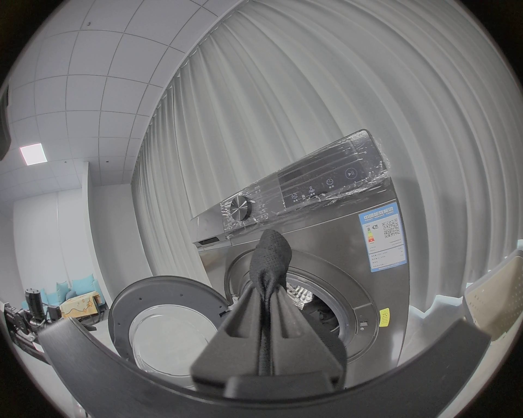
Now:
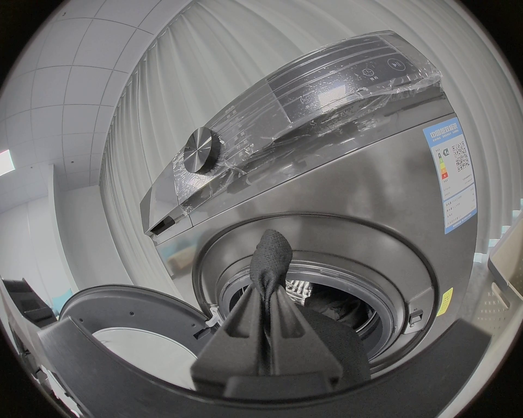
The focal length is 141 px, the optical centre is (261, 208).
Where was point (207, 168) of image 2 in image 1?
[244, 219]
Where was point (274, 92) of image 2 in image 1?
[280, 186]
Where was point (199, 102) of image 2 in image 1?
[231, 131]
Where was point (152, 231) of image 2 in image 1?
[199, 242]
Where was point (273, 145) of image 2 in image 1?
[277, 216]
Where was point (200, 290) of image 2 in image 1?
[227, 285]
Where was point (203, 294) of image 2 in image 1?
[229, 288]
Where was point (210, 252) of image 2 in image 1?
[240, 261]
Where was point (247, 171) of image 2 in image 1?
[264, 225]
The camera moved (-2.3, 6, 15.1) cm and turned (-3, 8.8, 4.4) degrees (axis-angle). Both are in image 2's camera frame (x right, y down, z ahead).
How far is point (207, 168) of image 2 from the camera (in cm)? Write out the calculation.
In image 1: (244, 219)
Lens distortion: small
Corrected for the turn = (244, 219) rotated by (3, -8.8, -4.4) degrees = (222, 214)
Parallax in y = 214 − 168 = 46 px
Pixels from centre = 214 − 208 = 6 px
Depth = (focal length × move down − pixels from centre × move ahead) ÷ parallax = (141 × 6 − 6 × 15.1) ÷ 46 = (846 − 90.6) ÷ 46 = 755.4 ÷ 46 = 16.4 cm
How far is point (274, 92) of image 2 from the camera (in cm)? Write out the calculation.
In image 1: (280, 186)
Lens distortion: too large to triangulate
Depth ≈ 12.0 cm
